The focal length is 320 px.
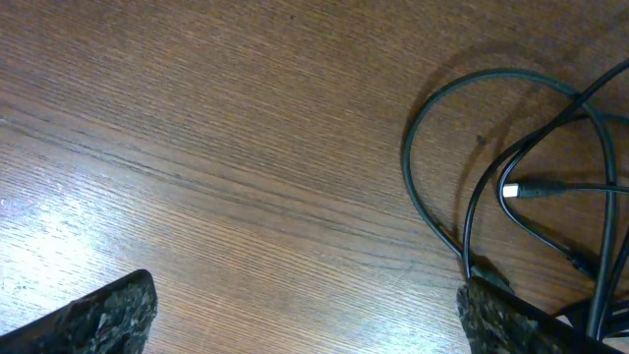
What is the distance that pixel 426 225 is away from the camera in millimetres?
181

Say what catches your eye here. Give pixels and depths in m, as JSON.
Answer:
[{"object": "silver-tipped connector", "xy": [512, 189], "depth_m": 0.173}]

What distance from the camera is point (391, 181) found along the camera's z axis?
17.5 cm

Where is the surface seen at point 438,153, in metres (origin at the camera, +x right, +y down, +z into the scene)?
(0.066, -0.013, 0.171)

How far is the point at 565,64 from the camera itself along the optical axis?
15.8 centimetres

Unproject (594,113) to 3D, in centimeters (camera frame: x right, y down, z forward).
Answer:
(14.3, -3.3, 16.2)

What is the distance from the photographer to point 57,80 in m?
0.166

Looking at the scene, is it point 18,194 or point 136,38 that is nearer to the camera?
point 136,38

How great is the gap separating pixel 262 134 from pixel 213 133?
0.027m

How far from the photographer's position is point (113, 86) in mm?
166

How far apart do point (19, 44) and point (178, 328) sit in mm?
181

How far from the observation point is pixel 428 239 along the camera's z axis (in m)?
0.183

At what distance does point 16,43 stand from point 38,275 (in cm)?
13.4

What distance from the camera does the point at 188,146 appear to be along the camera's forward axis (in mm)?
173

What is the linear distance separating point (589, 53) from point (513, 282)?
0.129 metres

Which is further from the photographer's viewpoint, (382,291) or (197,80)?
(382,291)

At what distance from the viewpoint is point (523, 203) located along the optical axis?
176 millimetres
